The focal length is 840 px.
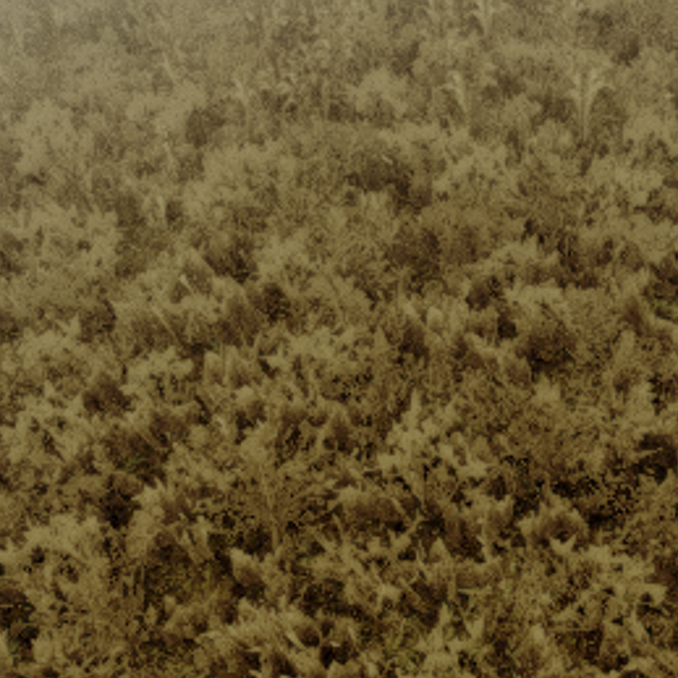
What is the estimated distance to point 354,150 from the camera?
248 inches

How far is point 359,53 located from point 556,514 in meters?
5.03

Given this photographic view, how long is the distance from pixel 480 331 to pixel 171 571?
2.21 meters

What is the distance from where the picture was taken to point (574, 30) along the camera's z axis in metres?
7.05

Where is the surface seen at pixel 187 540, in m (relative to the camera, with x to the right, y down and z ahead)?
(-0.78, 1.02, 4.24)

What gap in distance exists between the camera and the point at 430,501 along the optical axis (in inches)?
165

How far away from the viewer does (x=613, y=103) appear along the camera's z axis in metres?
6.44

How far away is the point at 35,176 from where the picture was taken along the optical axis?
24.9 ft

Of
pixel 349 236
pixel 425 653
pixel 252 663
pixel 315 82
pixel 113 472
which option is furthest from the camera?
pixel 315 82

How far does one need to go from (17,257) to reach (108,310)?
0.95 m

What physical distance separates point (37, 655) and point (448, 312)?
282 centimetres

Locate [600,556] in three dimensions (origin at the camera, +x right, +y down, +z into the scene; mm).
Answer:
(1053, 879, 3477)

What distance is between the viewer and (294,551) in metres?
4.30

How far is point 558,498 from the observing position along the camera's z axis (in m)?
3.98

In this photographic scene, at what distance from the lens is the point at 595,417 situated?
4.19 meters

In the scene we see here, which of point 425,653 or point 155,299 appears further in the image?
point 155,299

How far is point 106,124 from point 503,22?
12.3ft

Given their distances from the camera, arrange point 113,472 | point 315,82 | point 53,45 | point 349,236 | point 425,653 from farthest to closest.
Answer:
1. point 53,45
2. point 315,82
3. point 349,236
4. point 113,472
5. point 425,653

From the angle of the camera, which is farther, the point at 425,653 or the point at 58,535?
the point at 58,535

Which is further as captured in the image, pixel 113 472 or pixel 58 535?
pixel 113 472

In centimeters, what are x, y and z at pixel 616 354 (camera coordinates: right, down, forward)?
(140, 8, 436)

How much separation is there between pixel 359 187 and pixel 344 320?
6.38 ft

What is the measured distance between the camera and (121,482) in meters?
4.67
